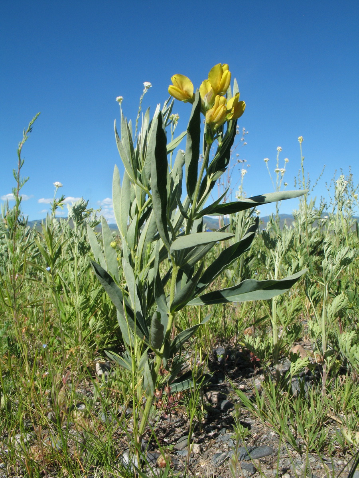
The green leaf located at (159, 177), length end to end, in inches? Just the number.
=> 3.8
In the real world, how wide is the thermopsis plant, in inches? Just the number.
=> 6.6
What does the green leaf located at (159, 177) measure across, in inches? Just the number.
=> 0.5
